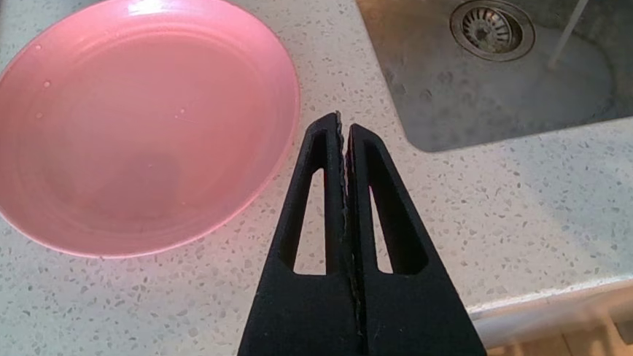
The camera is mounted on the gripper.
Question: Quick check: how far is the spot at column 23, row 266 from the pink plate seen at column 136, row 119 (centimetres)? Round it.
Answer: About 11 centimetres.

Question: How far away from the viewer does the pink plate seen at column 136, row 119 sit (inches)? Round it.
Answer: About 12 inches.

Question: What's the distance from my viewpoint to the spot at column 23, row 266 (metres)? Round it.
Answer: About 0.27 metres.

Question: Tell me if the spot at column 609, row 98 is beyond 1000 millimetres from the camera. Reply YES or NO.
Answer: NO.

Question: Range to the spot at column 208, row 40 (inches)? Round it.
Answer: About 13 inches.

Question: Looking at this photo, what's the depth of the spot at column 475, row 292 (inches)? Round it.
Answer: About 11 inches.

